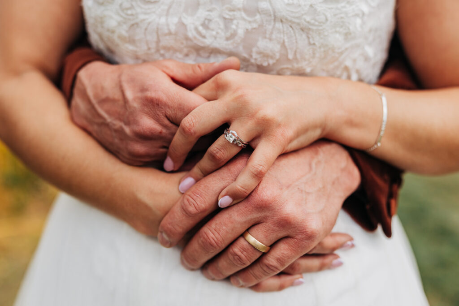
What's the camera depth reading for the thin silver bracelet located at (382, 123), in m? Tell me briefly.
0.346 meters, roughly.
